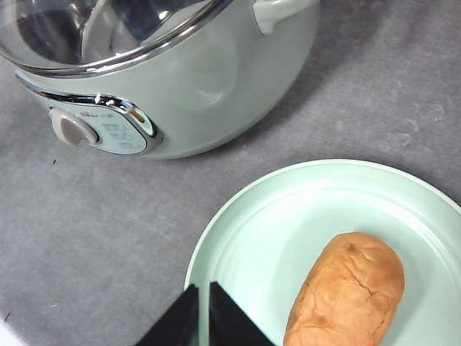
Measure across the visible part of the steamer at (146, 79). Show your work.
Physical span ~ 20.4 cm
Edge pixels: (20, 79), (294, 79)
Apparent span = 294 - 20 = 274 px
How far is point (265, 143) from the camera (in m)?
0.332
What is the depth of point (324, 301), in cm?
22.1
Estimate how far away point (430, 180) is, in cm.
27.8
